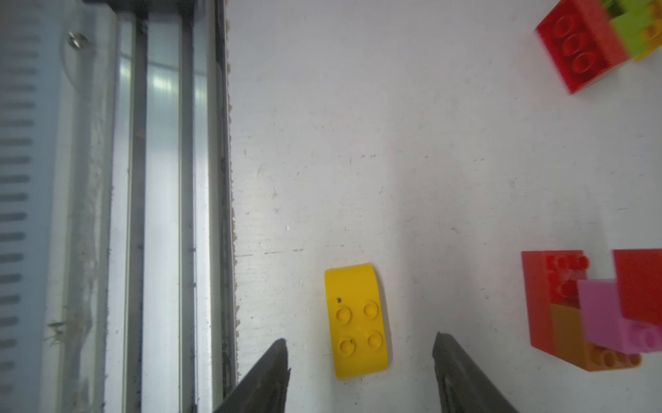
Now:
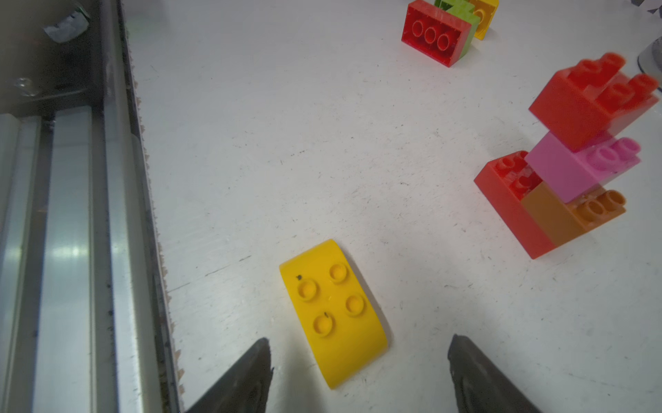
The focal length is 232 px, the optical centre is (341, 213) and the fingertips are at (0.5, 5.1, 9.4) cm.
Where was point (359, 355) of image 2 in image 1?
[364, 370]
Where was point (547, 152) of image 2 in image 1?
[600, 296]
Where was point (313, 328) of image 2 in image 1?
[339, 346]
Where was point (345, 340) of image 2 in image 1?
[359, 360]
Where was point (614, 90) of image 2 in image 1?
out of view
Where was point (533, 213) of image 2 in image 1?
[555, 322]
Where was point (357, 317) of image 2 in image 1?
[373, 351]
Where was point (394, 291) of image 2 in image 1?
[406, 325]
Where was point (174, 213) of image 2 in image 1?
[247, 181]
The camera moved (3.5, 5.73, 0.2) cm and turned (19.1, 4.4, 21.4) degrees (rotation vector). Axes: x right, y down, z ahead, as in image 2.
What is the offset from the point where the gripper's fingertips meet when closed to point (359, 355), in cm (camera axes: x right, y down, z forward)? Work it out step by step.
In image 1: (364, 370)
Lens distortion: small
Corrected for the turn = (364, 370) rotated by (-19.1, -4.4, -21.4) degrees = (443, 489)
Shift in y = 489 - 355 = 134 px
Pixels from centre = 489 - 213 = 276 px
Depth = (focal length · move down - pixels from centre · move ahead) / shift = (232 · 5.73 - 276 · 0.2) / 134 = (1329.36 - 55.2) / 134 = 1274.16 / 134 = 9.5 cm
Right of the camera ≈ 0.7 cm
Down from the camera ≈ 5.4 cm
From the fingertips = (right, down, depth) - fingertips = (0.7, 5.4, 9.5) - (0.5, 5.1, 9.4) = (0.2, 0.3, 0.1) cm
Between the fingers? yes
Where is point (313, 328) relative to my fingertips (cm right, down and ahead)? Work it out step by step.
In image 1: (339, 346)
Lens distortion: small
Corrected for the turn = (339, 346) rotated by (-19.1, -4.4, -21.4) degrees = (399, 467)
Shift in y = 467 - 328 = 139 px
Pixels from centre = 467 - 213 = 254 px
Depth = (focal length · move down - pixels from centre · move ahead) / shift = (232 · 5.73 - 254 · 0.2) / 139 = (1329.36 - 50.8) / 139 = 1278.56 / 139 = 9.2 cm
Right of the camera ≈ -1.1 cm
Down from the camera ≈ 4.3 cm
From the fingertips = (right, down, depth) - fingertips = (-1.1, 4.3, 9.2) - (0.5, 5.1, 9.4) = (-1.6, -0.8, -0.2) cm
Between the fingers? yes
